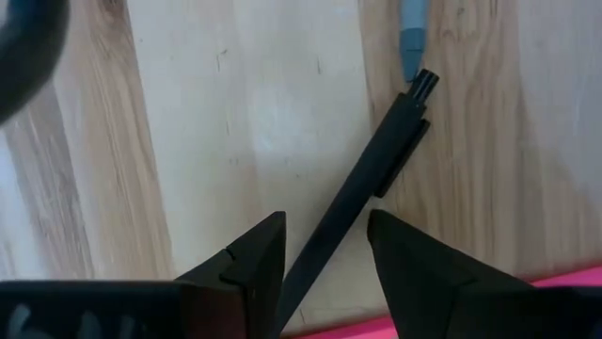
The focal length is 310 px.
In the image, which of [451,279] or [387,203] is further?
[387,203]

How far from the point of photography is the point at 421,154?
0.097 m

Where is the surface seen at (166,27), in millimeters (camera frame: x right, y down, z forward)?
(-49, -52, 109)

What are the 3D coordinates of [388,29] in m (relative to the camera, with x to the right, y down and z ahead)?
(0.026, -0.044, 0.093)

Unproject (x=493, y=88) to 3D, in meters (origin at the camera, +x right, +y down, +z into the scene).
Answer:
(0.056, -0.025, 0.089)

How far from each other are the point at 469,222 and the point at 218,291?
3.33 inches

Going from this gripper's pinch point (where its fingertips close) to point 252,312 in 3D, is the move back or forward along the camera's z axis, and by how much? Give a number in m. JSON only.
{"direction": "back", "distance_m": 0.048}

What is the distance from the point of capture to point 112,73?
0.117 m

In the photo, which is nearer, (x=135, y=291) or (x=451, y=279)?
(x=135, y=291)

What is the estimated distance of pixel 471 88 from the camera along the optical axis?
9.0 cm

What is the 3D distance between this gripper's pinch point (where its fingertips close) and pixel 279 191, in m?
0.022

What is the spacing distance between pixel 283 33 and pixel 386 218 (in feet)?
0.225

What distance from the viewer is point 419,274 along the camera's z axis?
2.79 inches

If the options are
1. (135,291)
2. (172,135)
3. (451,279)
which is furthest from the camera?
(172,135)

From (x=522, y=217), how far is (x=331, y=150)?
0.063 meters

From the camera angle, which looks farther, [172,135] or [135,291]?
[172,135]

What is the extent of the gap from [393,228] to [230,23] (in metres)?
0.085

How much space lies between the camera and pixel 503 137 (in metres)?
0.091

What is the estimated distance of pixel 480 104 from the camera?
9.1 cm

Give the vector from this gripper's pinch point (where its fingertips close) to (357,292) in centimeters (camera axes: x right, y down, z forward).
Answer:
(1.0, 2.4, 0.0)

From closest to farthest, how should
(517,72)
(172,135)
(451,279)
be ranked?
(451,279), (517,72), (172,135)

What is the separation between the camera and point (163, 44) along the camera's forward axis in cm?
11.0

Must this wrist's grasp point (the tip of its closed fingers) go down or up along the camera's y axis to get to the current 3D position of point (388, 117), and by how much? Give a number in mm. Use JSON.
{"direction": "up", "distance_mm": 36}

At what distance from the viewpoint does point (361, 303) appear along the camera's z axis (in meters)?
0.110

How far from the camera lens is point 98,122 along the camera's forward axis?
122mm

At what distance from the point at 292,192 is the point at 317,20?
5.8 centimetres

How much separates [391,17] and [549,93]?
0.050m
